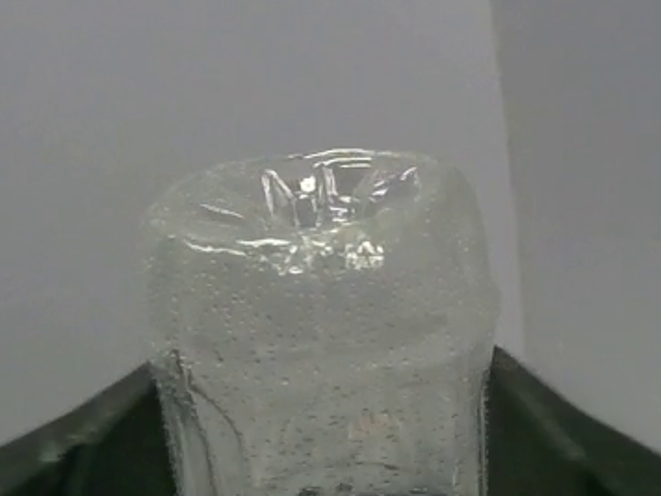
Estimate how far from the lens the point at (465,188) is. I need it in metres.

I'd estimate 0.573 m.

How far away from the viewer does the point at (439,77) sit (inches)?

Around 21.3 in.

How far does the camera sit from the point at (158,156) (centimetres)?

I'd estimate 44.6 cm.

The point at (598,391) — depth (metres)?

About 0.651 m.

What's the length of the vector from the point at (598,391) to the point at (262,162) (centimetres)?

Straight line: 38.1 cm.

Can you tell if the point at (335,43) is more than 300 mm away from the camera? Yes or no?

Yes.

